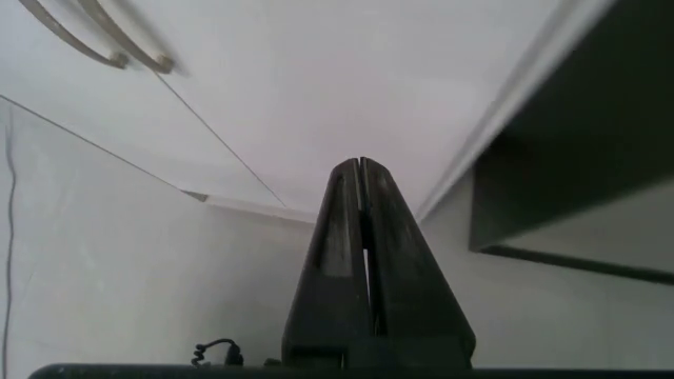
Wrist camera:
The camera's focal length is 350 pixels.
**Question:** Not the pixel distance, the real one: how far is point (x=471, y=304) from point (x=475, y=234)?
**Answer:** 18.6 centimeters

**Question:** Say the depth of point (x=475, y=234).
**Answer:** 93.7 centimeters

**Question:** Depth reading at point (x=471, y=304)?
**Answer:** 89.6 centimeters

